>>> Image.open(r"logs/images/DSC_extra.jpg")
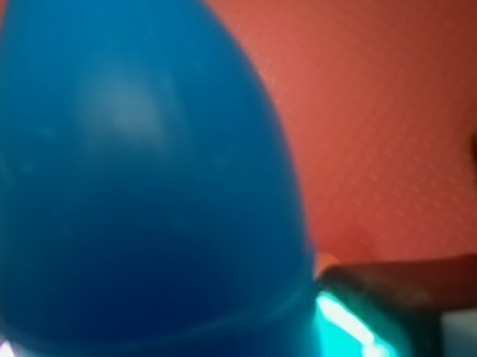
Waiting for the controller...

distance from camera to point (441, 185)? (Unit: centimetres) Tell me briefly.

In camera coordinates, point (441, 185) has a depth of 25.6 centimetres.

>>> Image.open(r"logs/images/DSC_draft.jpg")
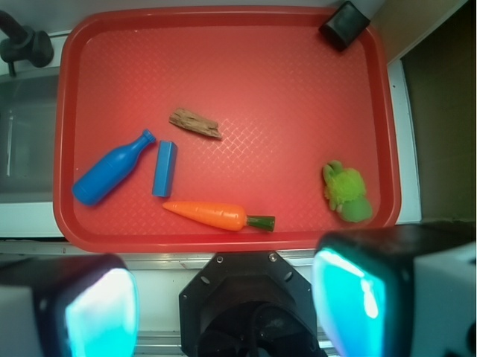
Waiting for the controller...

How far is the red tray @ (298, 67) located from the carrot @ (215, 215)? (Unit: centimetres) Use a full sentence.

The vector from the red tray @ (298, 67) to the carrot @ (215, 215) has a length of 22.1 centimetres.

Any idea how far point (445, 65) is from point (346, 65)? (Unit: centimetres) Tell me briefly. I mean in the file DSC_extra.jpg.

Point (445, 65) and point (346, 65) are 6.0 centimetres apart.

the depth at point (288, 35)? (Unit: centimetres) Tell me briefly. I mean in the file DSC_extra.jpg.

The distance between the lens and point (288, 35) is 24.4 centimetres.

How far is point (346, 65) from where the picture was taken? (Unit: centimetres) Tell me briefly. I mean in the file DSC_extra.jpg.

In camera coordinates, point (346, 65) has a depth of 24.8 centimetres.

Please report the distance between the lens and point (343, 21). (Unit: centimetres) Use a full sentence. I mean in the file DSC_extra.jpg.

The distance from the camera to point (343, 21) comes out to 24.7 centimetres.

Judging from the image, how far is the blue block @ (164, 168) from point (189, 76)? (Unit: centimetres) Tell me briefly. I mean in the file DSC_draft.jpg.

From the blue block @ (164, 168) to point (189, 76) it is 13.0 centimetres.

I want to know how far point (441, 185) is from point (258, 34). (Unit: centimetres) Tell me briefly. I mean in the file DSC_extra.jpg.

Point (441, 185) and point (258, 34) are 14.1 centimetres apart.

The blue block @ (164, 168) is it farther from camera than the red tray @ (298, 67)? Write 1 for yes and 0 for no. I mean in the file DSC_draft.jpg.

0

